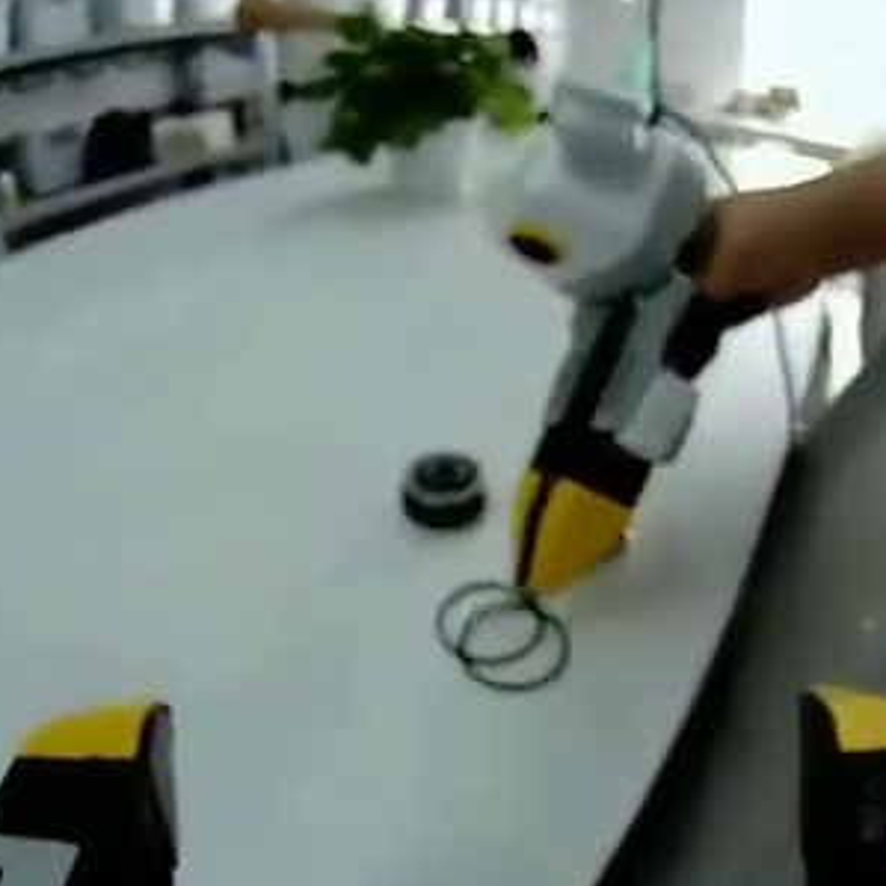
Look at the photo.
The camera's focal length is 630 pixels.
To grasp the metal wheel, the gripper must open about 4 centimetres.
